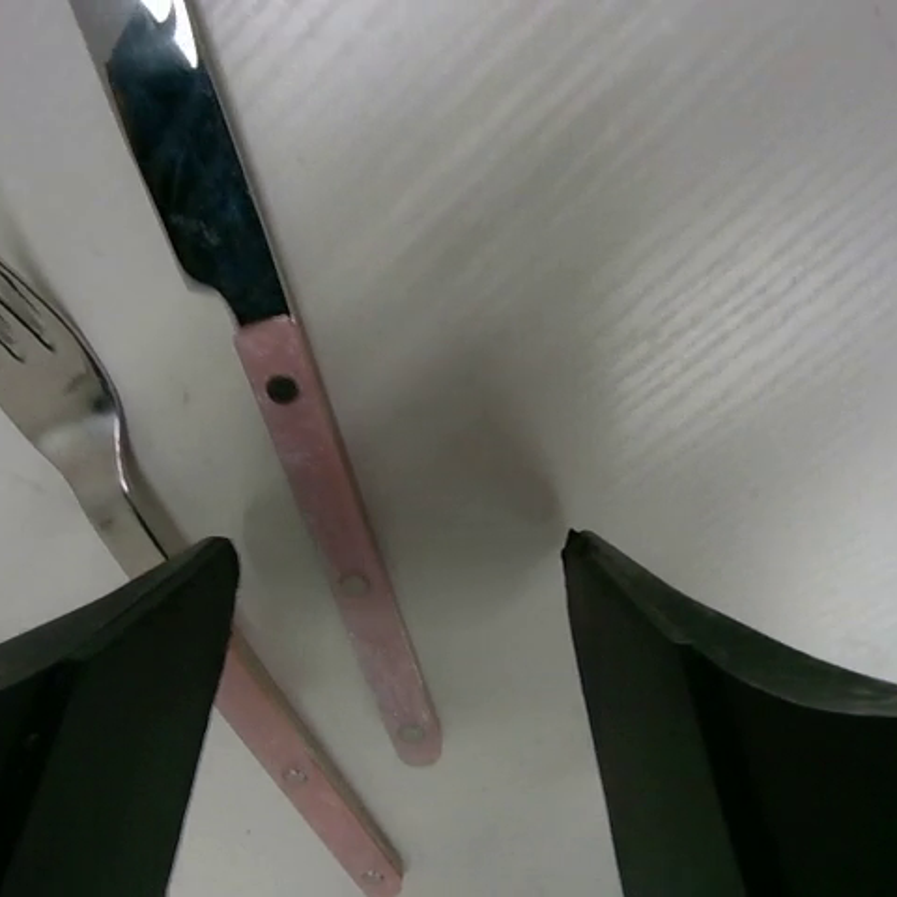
Prompt: What's the approach distance from the fingertips to the knife? Answer in centimeters. Reply in plain English.
Response: The axial distance from the jaws to the knife is 4cm.

Prompt: Which side would I find the fork on relative to my fingers, left or right? Reply in plain English.
Response: Horizontally, the fork is offset from the gripper to the left.

Prompt: right of the claw: the knife?
Response: No

